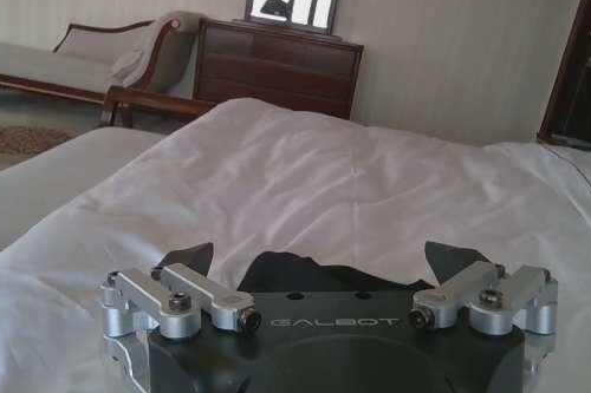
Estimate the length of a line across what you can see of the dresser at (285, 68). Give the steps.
Actual span ≈ 111.1 cm
Opposite edges: (197, 58), (355, 77)
Span in the image = √((355 - 197)² + (77 - 58)²) = 159 px
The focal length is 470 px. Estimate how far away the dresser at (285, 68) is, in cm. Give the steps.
Depth = focal length × actual span / span in the image = 470 × 111.1 / 159 = 328.4 cm
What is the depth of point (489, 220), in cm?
99.3
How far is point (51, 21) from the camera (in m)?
3.730
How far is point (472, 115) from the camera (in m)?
3.677
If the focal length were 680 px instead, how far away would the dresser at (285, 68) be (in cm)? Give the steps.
Depth = focal length × actual span / span in the image = 680 × 111.1 / 159 = 475.1 cm
